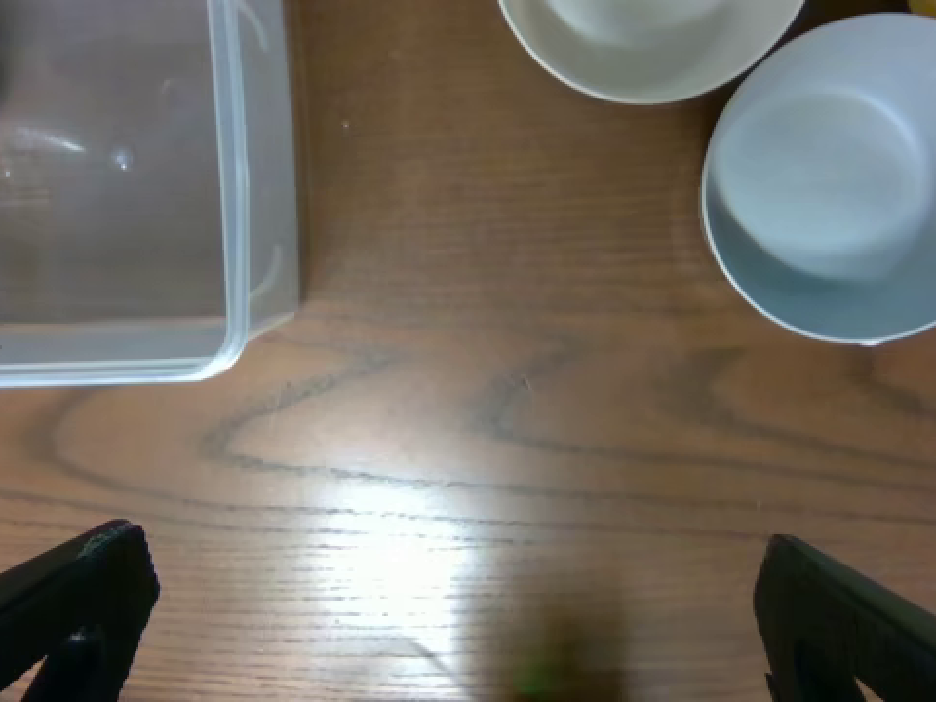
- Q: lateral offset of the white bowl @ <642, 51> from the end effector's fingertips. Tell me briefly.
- About 3.3 inches right.
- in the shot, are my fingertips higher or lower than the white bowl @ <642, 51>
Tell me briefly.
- In the shot, the fingertips appear lower than the white bowl @ <642, 51>.
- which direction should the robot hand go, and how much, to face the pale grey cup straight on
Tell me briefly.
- Correction is 7.3 inches right and 1.0 inches up.
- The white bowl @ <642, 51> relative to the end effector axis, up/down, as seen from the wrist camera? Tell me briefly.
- I'd say 2.9 inches up.
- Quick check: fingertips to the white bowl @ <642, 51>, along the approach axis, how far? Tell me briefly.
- 9.1 inches.
